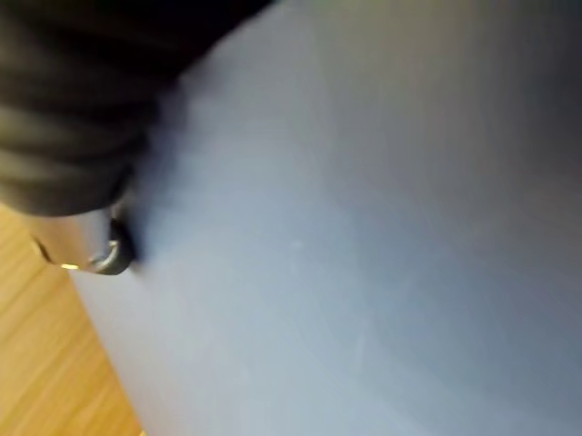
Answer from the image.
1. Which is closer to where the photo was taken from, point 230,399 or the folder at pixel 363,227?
the folder at pixel 363,227
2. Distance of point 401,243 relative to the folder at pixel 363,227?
0.4 inches
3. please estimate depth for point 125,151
2.8 inches
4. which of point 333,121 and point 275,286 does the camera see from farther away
point 275,286
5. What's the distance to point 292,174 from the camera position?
2.8 inches
